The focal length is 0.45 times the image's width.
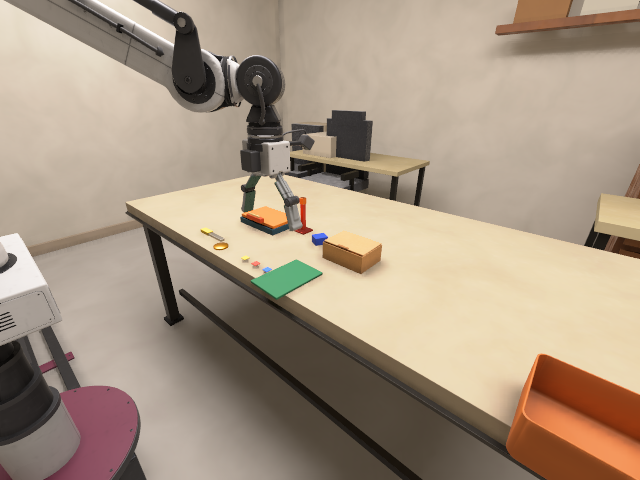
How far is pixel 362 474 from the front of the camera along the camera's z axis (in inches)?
42.80

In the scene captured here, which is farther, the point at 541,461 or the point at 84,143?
the point at 84,143

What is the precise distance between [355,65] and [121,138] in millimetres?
2437

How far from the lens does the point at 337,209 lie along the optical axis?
1448 mm

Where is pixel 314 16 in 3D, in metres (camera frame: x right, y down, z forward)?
(-0.061, -2.476, 3.334)

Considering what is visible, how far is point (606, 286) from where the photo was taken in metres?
0.876

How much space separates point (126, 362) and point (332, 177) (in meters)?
2.033

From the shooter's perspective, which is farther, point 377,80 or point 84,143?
point 377,80

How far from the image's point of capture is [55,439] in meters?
0.837

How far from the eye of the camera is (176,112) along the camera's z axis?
309.3 cm

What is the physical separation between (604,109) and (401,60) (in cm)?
164.6

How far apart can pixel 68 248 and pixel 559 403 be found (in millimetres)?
3386

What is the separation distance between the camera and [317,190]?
173.6 centimetres

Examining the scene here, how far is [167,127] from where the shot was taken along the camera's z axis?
307.0cm

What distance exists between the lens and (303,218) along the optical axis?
46.38 inches

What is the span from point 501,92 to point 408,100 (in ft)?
2.654

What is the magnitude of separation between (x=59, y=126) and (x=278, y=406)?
279.2 cm

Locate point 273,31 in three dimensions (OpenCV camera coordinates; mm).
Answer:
(-564, -2530, 3653)

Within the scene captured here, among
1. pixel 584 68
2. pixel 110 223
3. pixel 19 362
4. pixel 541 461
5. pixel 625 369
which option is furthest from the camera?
pixel 110 223

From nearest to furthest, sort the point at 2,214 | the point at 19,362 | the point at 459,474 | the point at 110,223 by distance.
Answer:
1. the point at 19,362
2. the point at 459,474
3. the point at 2,214
4. the point at 110,223

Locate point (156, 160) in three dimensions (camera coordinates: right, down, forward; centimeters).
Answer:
(-167.4, -81.4, 308.2)

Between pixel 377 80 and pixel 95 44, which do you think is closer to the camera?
pixel 95 44

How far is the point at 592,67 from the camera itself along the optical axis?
6.794 feet
